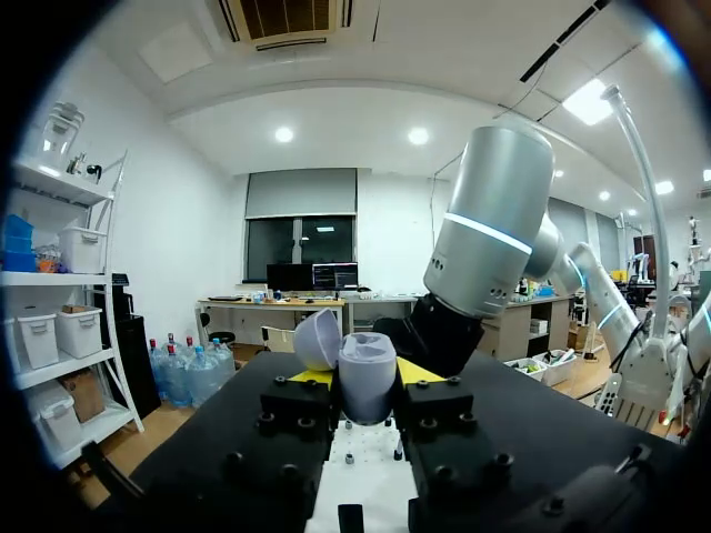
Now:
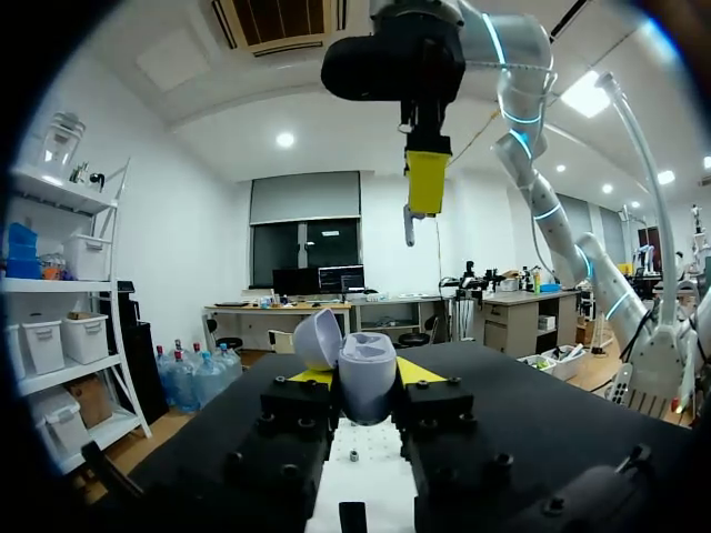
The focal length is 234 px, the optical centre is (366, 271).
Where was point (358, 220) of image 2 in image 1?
[353, 217]
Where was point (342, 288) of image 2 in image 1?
[336, 285]
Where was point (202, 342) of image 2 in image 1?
[195, 336]
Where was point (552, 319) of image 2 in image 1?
[544, 323]
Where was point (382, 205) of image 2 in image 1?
[378, 204]
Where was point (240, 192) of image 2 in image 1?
[237, 186]
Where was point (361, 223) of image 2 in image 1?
[357, 221]
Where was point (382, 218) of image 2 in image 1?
[378, 216]
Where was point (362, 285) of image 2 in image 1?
[356, 283]
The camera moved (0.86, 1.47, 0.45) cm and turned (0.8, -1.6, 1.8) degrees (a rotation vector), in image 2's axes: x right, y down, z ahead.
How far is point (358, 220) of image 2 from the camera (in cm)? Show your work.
Same point in image 1: (353, 217)
Lens distortion: small
With the camera's turn undone = (353, 217) rotated by (-0.8, 1.6, -1.8) degrees = (358, 221)
Disparity in y = 221 - 220 = 1 px, too small to triangulate
Depth by eye ~ 305.1 cm
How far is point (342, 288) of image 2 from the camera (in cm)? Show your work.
Same point in image 1: (336, 285)
Lens distortion: small
With the camera's turn undone = (336, 285) rotated by (-0.8, 1.6, -1.8) degrees = (343, 289)
Disparity in x = 343 - 342 = 1 px, too small to triangulate
Depth by eye ~ 269.1 cm
